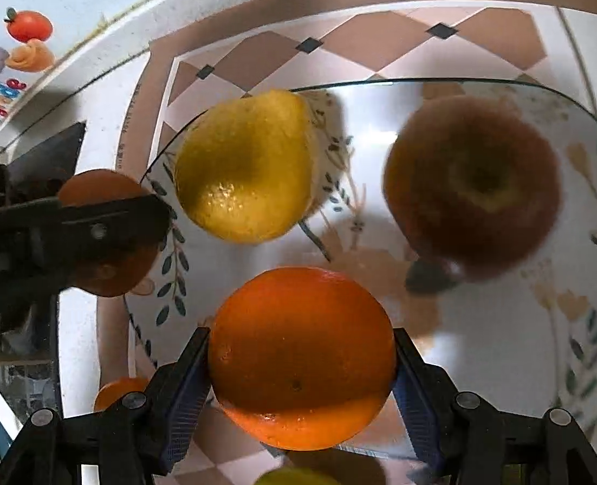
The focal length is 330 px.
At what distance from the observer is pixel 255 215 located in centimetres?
12.0

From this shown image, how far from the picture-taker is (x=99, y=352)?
0.231 m

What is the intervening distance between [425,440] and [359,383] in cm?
2.4

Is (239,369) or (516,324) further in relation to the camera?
(516,324)

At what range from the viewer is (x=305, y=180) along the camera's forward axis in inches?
4.83

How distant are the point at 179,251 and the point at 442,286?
14.4 centimetres

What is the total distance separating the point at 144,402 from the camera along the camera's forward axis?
0.223 ft

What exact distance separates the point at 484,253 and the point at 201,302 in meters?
0.147

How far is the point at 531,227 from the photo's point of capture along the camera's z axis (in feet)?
0.265

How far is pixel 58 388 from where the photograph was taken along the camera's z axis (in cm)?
26.1

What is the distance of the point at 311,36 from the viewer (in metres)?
0.186

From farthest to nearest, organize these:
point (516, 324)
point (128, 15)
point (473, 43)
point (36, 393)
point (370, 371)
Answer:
point (36, 393), point (128, 15), point (473, 43), point (516, 324), point (370, 371)

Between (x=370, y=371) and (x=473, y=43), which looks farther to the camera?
(x=473, y=43)

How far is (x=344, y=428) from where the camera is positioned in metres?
0.084

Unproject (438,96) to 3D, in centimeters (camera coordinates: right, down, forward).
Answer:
(6.0, -6.3, 12.6)

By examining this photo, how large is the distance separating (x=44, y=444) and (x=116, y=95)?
1.040 ft

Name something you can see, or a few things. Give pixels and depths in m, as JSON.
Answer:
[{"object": "big yellow lemon", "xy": [248, 167], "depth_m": 0.114}, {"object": "bright orange round fruit", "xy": [302, 357], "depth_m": 0.083}, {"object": "dark red-brown apple", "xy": [473, 189], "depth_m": 0.083}]

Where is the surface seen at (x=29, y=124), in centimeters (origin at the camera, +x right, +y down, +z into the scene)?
(-43.4, -19.3, 38.7)
